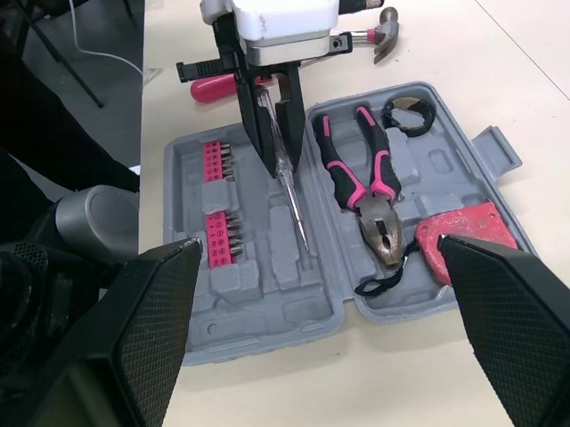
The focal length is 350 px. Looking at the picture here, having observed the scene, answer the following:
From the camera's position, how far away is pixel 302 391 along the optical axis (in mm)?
214

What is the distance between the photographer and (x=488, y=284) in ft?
0.249

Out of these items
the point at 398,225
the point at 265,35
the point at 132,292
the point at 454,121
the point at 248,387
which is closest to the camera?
the point at 132,292

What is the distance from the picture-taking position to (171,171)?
11.90 inches

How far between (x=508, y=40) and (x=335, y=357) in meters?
0.362

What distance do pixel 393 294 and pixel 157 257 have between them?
7.37 inches

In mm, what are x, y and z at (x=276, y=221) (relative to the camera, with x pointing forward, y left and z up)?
(262, 7, -6)

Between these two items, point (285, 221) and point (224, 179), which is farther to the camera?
point (224, 179)

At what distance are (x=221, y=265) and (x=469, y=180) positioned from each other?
19.2cm

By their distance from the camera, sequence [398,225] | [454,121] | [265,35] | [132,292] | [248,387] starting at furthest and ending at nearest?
[454,121], [398,225], [248,387], [265,35], [132,292]

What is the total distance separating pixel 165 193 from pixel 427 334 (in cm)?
22.4

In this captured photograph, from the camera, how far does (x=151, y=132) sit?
0.358 metres

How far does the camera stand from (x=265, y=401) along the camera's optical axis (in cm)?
21.4

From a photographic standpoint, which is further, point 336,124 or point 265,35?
point 336,124

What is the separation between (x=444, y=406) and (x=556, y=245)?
135 mm

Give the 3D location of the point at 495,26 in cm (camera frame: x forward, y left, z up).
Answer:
(37.4, -22.5, 20.2)

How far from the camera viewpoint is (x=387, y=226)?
246 millimetres

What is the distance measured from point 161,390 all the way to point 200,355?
6.28 inches

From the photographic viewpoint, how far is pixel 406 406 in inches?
8.01

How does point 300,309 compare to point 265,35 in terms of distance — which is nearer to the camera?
point 265,35

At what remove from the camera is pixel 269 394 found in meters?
0.216

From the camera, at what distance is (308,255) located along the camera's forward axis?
0.811 ft

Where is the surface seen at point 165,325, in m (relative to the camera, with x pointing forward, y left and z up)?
(0.073, 0.025, -0.023)
